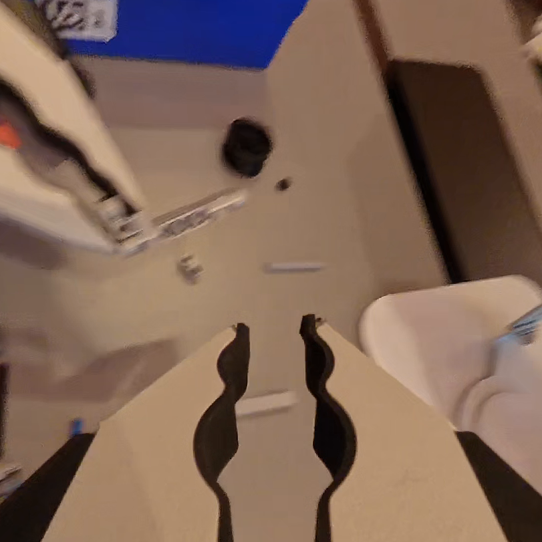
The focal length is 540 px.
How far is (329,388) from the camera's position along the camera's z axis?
0.339 ft

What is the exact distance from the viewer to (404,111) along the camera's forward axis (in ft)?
1.540

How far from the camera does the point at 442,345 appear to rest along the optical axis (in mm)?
363

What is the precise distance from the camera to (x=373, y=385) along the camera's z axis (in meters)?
0.104
